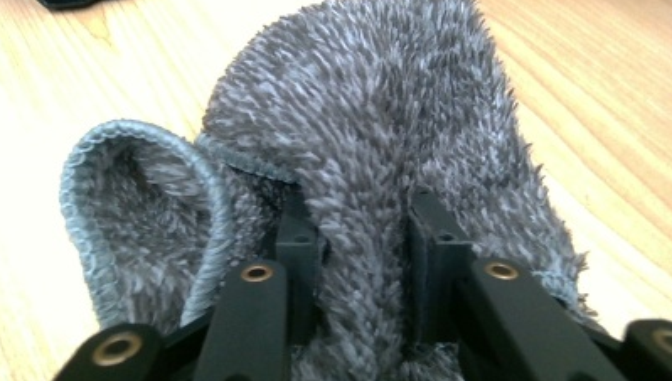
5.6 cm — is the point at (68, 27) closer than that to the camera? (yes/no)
no
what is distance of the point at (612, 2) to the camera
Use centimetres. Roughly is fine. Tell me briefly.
About 17 cm from the camera.
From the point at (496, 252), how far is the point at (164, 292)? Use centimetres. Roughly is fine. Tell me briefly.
Around 8 cm.
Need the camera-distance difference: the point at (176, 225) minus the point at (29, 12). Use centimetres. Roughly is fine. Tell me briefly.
Estimated -5 cm.
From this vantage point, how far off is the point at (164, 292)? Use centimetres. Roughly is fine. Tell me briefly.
Looks like 8 cm.
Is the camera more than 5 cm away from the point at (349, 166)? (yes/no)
yes
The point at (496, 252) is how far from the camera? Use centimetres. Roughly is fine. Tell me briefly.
9 cm, roughly.
